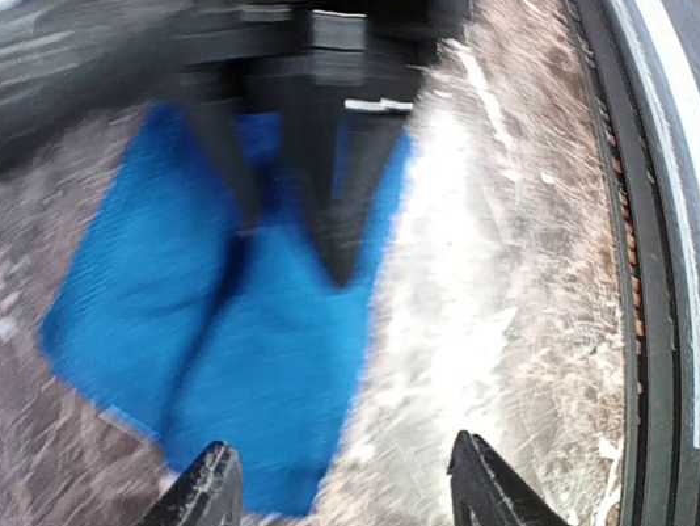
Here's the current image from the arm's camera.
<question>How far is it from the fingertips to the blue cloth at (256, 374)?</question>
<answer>Around 45 mm to the blue cloth at (256, 374).</answer>
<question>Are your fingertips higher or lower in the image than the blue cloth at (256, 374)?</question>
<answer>In the image, the fingertips appear lower than the blue cloth at (256, 374).</answer>
